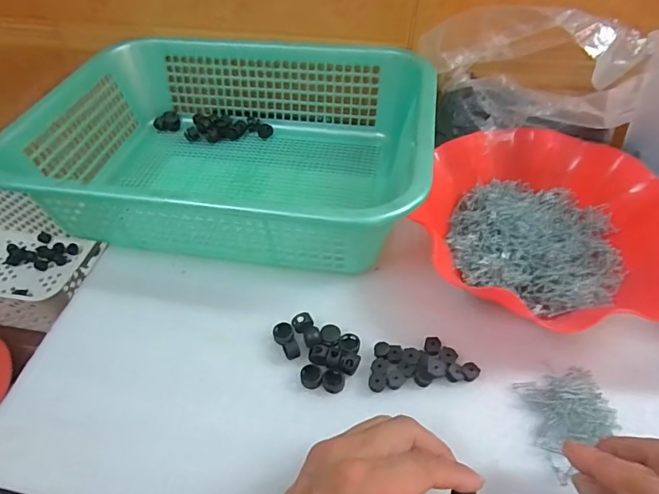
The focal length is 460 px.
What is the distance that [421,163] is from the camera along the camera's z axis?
1.227ft

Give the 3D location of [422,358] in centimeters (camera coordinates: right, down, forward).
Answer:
(7.1, 8.6, 35.1)

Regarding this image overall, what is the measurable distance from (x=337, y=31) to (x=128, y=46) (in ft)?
0.82

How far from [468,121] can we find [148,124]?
395 millimetres

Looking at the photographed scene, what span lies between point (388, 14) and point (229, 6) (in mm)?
188

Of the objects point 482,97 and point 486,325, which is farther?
point 482,97

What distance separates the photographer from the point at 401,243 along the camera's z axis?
461mm

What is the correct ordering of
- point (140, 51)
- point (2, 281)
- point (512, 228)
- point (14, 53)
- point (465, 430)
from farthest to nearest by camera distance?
point (14, 53) → point (2, 281) → point (140, 51) → point (512, 228) → point (465, 430)

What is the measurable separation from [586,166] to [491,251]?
138 mm

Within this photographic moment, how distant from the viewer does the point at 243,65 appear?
571 millimetres

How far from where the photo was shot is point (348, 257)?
1.296 feet

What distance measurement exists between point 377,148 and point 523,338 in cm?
28.2

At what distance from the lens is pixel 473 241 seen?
42.2 centimetres

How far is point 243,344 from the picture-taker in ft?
1.25

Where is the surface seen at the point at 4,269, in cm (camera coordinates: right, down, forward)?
(-53.1, 3.8, 73.2)

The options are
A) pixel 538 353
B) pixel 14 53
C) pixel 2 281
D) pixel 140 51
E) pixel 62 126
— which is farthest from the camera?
pixel 14 53

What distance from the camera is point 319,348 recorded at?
359mm

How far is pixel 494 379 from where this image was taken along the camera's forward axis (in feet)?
1.17

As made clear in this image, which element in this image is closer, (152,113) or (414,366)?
(414,366)

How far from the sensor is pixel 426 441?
0.882 feet

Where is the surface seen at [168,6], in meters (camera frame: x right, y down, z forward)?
(-0.195, -0.290, 0.561)

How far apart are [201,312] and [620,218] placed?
0.39 meters

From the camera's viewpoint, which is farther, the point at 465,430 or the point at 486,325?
the point at 486,325
